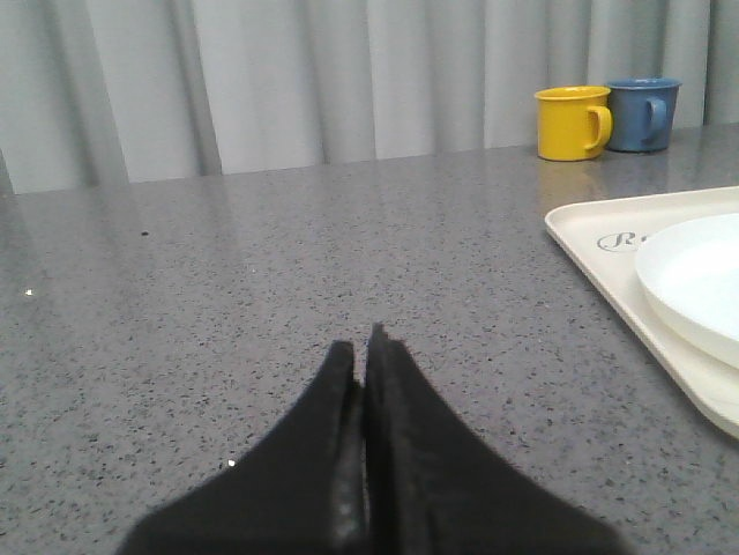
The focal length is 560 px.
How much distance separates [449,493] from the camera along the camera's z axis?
2.56 inches

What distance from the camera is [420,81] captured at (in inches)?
26.92

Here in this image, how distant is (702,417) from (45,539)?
0.255 m

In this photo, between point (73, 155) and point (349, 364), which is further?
point (73, 155)

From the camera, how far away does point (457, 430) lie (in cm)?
8.2

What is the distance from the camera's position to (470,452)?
0.075m

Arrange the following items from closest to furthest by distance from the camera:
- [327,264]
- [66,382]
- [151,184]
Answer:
1. [66,382]
2. [327,264]
3. [151,184]

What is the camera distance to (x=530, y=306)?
0.326m

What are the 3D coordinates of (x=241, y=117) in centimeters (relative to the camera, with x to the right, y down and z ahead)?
(-15.8, -16.5, 69.7)

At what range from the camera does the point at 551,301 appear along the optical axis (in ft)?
1.080

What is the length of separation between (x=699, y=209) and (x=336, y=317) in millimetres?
288

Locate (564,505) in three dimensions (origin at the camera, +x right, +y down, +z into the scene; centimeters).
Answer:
(2.1, 2.8, 6.3)

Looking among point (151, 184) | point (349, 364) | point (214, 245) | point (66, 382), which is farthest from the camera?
point (151, 184)

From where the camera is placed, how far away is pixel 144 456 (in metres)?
0.244

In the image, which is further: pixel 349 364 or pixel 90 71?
pixel 90 71

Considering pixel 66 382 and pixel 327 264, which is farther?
pixel 327 264

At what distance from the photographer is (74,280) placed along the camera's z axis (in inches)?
17.47

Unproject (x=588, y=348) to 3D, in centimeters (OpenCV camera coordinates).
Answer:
(10.7, 4.8, 28.1)

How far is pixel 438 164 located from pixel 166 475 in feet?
1.643

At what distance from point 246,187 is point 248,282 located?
0.910 ft

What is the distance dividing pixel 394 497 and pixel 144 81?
70.6 centimetres

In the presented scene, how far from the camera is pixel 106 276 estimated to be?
1.457 feet

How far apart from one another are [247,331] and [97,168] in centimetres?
51.8
